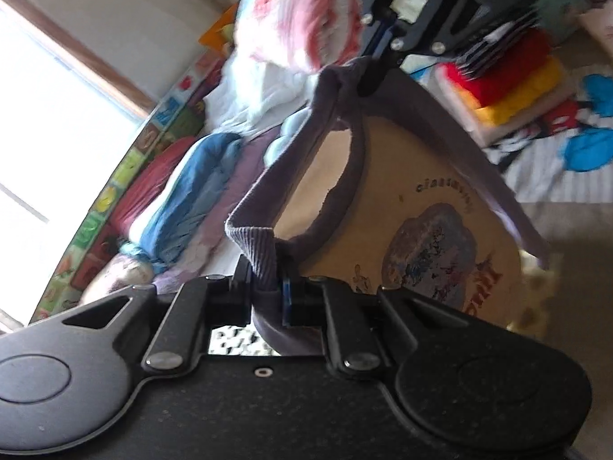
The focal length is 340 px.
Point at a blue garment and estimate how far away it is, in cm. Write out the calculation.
Position in the image: (191, 193)
Edges: (149, 262), (231, 132)
Size in the image = √((231 − 149)² + (262 − 132)²) = 154 px
Physical size ≈ 56.2 cm
Depth = focal length × physical size / size in the image = 340 × 56.2 / 154 = 124.1 cm
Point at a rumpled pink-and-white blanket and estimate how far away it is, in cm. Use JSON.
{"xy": [307, 0], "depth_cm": 80.3}
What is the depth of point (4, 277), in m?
1.184
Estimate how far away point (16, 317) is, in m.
1.161
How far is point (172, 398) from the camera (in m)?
0.048
